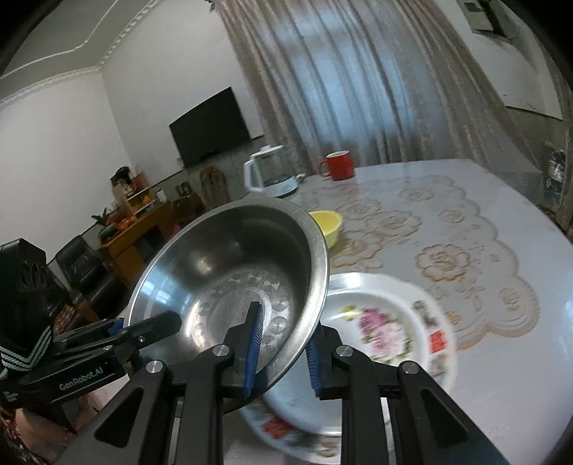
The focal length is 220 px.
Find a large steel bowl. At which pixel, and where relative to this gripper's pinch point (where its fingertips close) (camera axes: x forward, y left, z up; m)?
(229, 272), offset (0.074, 0.050, 0.015)

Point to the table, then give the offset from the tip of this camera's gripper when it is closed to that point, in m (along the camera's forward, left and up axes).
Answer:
(466, 229), offset (0.160, -0.328, 0.073)

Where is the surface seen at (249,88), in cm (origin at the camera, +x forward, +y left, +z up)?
(159.6, 29.1, 147.2)

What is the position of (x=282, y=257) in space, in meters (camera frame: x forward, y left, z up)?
(0.178, -0.001, -0.006)

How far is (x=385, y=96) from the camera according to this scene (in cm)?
127.0

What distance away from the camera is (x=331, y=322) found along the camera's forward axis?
22.9 cm

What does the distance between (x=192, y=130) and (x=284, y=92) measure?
3.790 ft

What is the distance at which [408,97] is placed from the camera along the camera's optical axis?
1184 mm

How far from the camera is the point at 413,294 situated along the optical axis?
0.192 metres

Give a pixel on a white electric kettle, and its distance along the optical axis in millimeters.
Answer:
[269, 175], 716 millimeters

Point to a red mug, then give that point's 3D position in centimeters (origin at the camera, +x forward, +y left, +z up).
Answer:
(338,165), at (68.4, -19.3, 28.5)

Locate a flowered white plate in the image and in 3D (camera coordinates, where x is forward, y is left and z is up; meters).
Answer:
(387, 329), at (0.192, -0.106, -0.080)

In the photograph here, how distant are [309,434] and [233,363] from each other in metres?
0.112

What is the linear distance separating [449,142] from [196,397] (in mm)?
1911

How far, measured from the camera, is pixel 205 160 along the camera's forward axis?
7.477 ft

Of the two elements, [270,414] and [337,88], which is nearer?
[270,414]

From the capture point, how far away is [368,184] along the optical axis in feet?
1.994

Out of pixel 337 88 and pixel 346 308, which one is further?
pixel 337 88

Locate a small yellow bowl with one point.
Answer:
(328, 224)

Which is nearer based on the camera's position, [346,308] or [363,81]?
[346,308]

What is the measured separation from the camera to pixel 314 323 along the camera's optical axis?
0.098 meters

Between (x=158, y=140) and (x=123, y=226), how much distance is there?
4.026ft

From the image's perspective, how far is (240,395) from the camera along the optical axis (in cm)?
6.7
